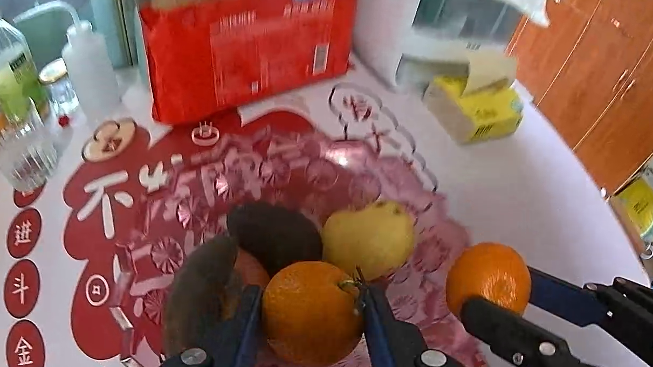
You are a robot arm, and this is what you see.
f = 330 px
Input: If the frame were rotated by one half-turn, where would the yellow pear sit relative to the red package, right or left?
A: left
B: right
Output: A
Input: If the yellow tissue box @ <478, 111> were pushed a little toward the right edge of the frame, would it get farther from the centre?
A: yes
B: no
Output: A
Input: Would nudging the camera leftward bring the yellow tissue box @ <478, 111> closer to the middle of the view?
A: no
B: yes
Output: A
Input: If this were one lens of a stereo pair, which would show the smaller disparity between left and right images: the red package or the yellow pear?
A: the yellow pear
B: the red package
Output: B
Input: If the two objects were actually the same size, which would look bigger in the image, the yellow pear or the red package?
A: the red package
B: the yellow pear
Output: B
Input: Does nudging the red package on its right side, as the camera sees it, move it farther or closer, relative to the yellow pear?
A: farther
B: closer
Output: A
